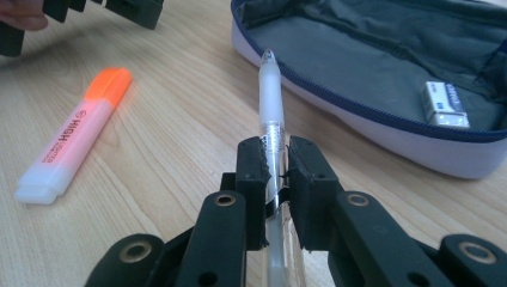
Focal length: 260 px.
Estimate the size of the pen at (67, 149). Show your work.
Actual span: about 12.1 cm
Endpoints: (29, 202), (127, 69)
Span in the image = sqrt((127 - 29)^2 + (202 - 69)^2) = 165 px
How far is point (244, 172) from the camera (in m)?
0.078
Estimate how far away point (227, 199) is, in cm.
7.2
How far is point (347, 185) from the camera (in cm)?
15.4
